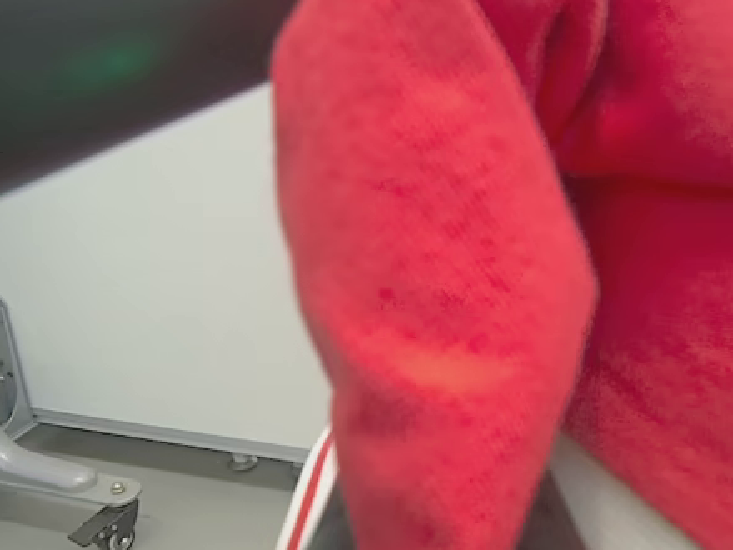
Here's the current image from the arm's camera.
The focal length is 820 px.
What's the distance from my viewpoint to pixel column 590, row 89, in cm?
8.3
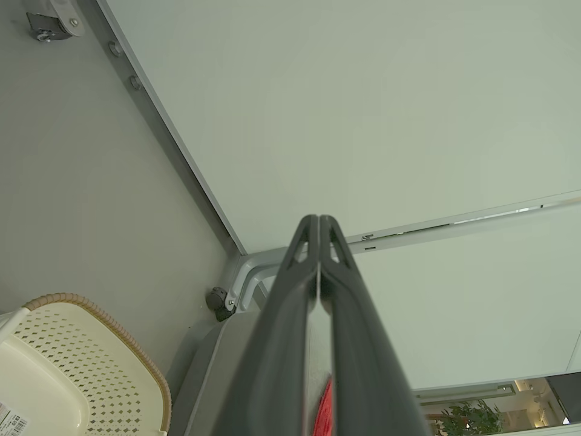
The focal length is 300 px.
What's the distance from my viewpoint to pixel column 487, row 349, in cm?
119.9
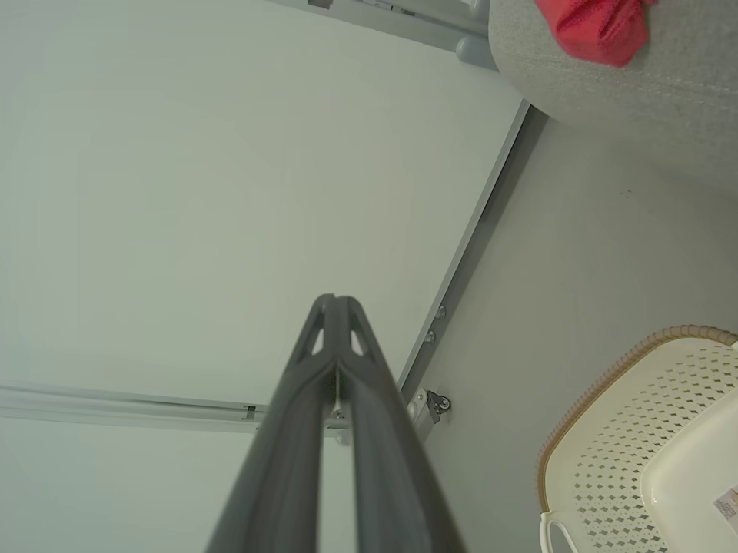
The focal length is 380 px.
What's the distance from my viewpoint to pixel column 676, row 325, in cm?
51.2
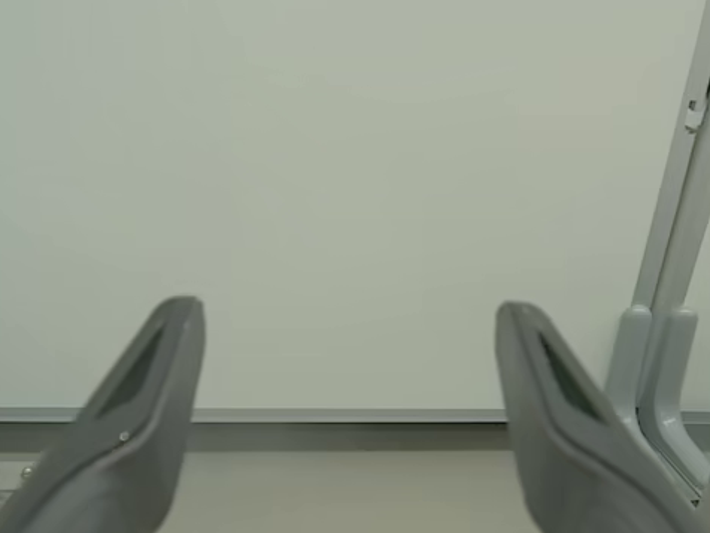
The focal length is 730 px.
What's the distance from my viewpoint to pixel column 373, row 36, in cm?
78.8
